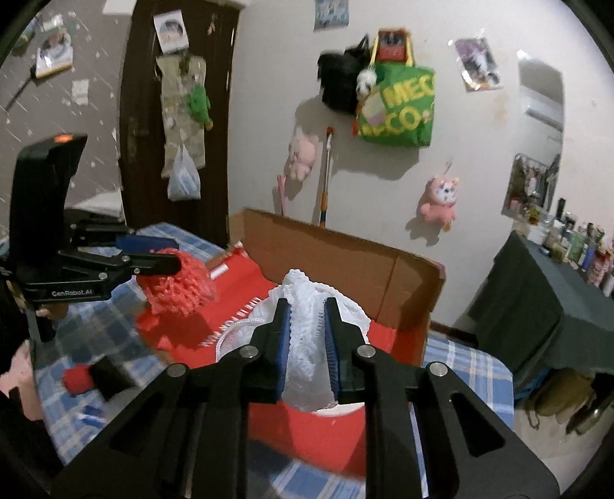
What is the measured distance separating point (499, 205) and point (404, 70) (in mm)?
758

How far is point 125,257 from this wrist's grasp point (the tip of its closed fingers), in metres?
0.138

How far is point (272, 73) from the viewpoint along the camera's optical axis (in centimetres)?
116.6

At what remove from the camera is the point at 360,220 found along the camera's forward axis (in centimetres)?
127.6

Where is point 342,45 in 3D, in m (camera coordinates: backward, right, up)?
(-0.913, 0.199, 1.053)

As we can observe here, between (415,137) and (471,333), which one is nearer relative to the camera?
(415,137)

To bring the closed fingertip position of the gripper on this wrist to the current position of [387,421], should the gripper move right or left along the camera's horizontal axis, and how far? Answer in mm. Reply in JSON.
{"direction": "right", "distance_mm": 20}

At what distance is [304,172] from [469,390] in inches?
49.77

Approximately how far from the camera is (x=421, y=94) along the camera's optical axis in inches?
28.33

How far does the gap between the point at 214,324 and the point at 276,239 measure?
181 millimetres

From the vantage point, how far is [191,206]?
4.768 ft

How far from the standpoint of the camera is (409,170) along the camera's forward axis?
40.88 inches

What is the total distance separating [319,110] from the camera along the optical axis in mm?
1142

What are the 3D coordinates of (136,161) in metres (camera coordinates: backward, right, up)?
(-0.983, -0.912, 0.453)

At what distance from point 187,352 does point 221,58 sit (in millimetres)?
1716

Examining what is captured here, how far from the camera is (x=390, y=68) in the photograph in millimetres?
726

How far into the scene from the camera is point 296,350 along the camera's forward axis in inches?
4.20

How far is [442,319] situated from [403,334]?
1.149 meters

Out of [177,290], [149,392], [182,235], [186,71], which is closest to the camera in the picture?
[149,392]

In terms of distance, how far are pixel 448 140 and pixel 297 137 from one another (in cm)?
80.8

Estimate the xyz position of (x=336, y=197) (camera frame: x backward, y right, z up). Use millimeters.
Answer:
(-1296, 177, 264)

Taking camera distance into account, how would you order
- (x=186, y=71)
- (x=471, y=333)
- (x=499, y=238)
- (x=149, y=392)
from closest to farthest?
(x=149, y=392) → (x=499, y=238) → (x=186, y=71) → (x=471, y=333)

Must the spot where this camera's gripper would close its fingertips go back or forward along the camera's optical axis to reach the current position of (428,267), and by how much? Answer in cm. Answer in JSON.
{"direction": "forward", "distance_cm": 16.8}

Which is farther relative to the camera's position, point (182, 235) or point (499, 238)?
point (499, 238)

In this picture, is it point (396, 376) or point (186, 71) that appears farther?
point (186, 71)

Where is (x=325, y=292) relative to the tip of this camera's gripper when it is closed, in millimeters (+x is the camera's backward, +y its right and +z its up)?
(0, 11, 10)

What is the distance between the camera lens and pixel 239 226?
435mm
